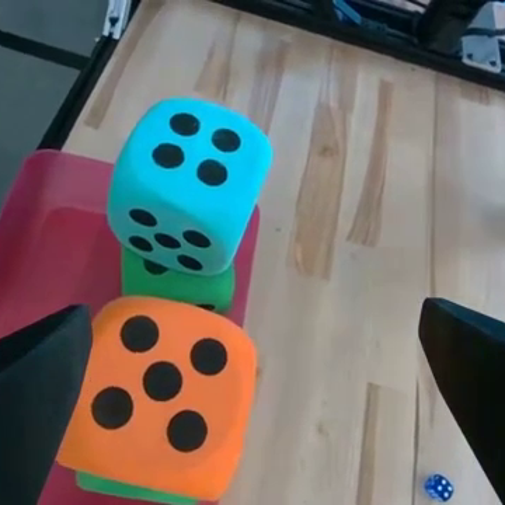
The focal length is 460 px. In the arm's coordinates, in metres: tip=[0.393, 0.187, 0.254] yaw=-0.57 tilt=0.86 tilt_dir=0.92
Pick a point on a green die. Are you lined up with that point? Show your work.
Green die: pixel (205, 292)
Where the gripper would land if it went straight down: (224, 404)
Error right in the image ≈ -0.005 m
Error up in the image ≈ 0.087 m
Image right, in the arm's axes = (cos(yaw), sin(yaw)) = (cos(-0.57), sin(-0.57)) = (0.842, -0.540)
Image up, in the arm's axes = (-sin(yaw), cos(yaw)) = (0.540, 0.842)
Move = error right * image right + error up * image up = -0.005 * (0.842, -0.540) + 0.087 * (0.540, 0.842) = (0.043, 0.076) m
New position = tip + move = (0.393, 0.187) + (0.043, 0.076) = (0.436, 0.263) m
Length of the move = sqrt(0.043^2 + 0.076^2) = 0.087 m
Lined up (within 0.02 m)? 0.087 >= 0.02, so no
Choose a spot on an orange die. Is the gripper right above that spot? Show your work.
Orange die: pixel (159, 421)
Where the gripper would land if it went straight down: (224, 404)
Error right in the image ≈ -0.027 m
Error up in the image ≈ -0.008 m
Image right, in the arm's axes = (cos(yaw), sin(yaw)) = (cos(-0.57), sin(-0.57)) = (0.842, -0.540)
Image up, in the arm's axes = (-sin(yaw), cos(yaw)) = (0.540, 0.842)
Move = error right * image right + error up * image up = -0.027 * (0.842, -0.540) + (-0.008) * (0.540, 0.842) = (-0.027, 0.008) m
New position = tip + move = (0.393, 0.187) + (-0.027, 0.008) = (0.366, 0.195) m
Length of the move = sqrt((-0.027)^2 + 0.008^2) = 0.028 m
Lined up (within 0.02 m)? 0.028 >= 0.02, so no
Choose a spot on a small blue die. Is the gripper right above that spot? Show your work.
Small blue die: pixel (195, 155)
Where the gripper would land if it went straight down: (224, 404)
Error right in the image ≈ -0.017 m
Error up in the image ≈ 0.130 m
Image right, in the arm's axes = (cos(yaw), sin(yaw)) = (cos(-0.57), sin(-0.57)) = (0.842, -0.540)
Image up, in the arm's axes = (-sin(yaw), cos(yaw)) = (0.540, 0.842)
Move = error right * image right + error up * image up = -0.017 * (0.842, -0.540) + 0.130 * (0.540, 0.842) = (0.056, 0.119) m
New position = tip + move = (0.393, 0.187) + (0.056, 0.119) = (0.449, 0.306) m
Length of the move = sqrt(0.056^2 + 0.119^2) = 0.132 m
Lined up (within 0.02 m)? 0.132 >= 0.02, so no
